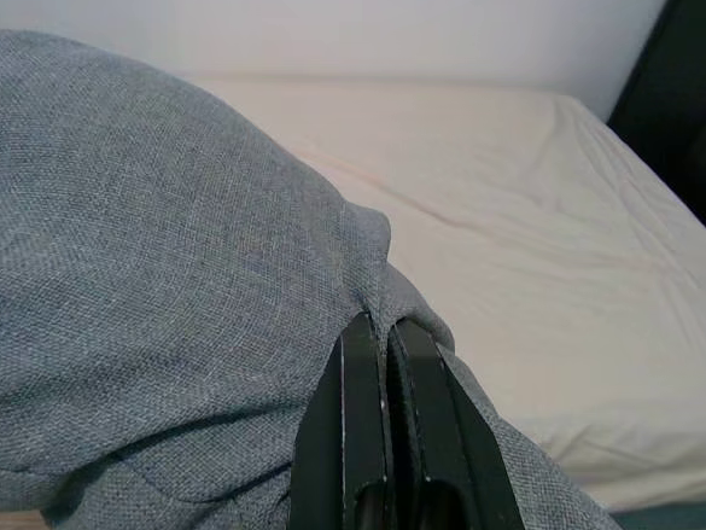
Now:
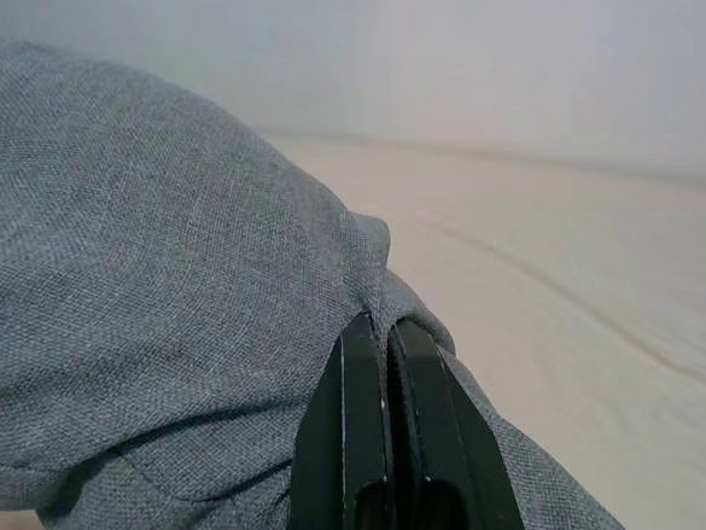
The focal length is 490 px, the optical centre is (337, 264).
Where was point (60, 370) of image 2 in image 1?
moved
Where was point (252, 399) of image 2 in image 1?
moved
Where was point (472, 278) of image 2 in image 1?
hidden
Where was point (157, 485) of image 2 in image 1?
moved
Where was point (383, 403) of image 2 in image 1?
on the gripper
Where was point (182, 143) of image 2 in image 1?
moved
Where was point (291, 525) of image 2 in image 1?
on the gripper
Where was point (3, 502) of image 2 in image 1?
on the gripper
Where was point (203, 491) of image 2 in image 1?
moved
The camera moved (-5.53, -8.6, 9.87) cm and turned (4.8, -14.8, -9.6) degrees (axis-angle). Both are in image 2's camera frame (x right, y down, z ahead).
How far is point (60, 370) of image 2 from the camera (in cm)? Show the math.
Same point in image 1: it moved, so can't triangulate
Depth ≈ 8.7 cm
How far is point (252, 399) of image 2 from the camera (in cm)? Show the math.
Same point in image 1: it moved, so can't triangulate
Depth ≈ 9.5 cm
